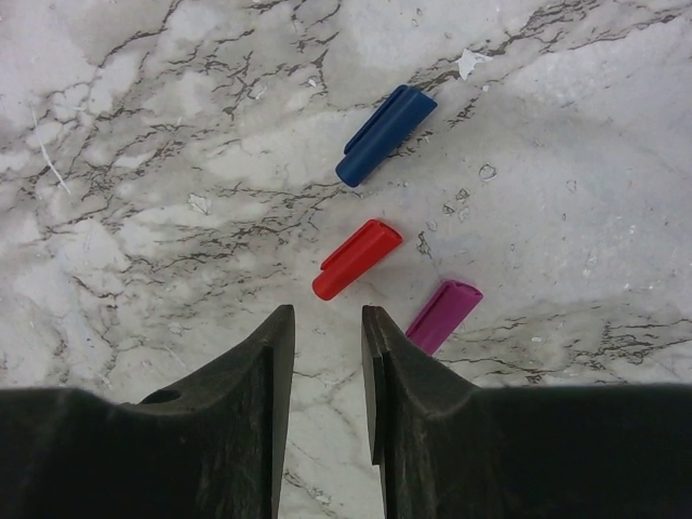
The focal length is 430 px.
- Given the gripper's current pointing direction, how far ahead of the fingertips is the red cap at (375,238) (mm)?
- 28 millimetres
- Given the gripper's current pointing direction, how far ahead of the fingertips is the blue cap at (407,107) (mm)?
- 49 millimetres
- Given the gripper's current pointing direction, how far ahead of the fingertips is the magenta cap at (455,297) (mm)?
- 10 millimetres
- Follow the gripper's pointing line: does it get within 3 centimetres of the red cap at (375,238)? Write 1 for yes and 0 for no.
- 1
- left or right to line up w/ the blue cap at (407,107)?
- right
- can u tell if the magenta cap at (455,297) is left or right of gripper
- right
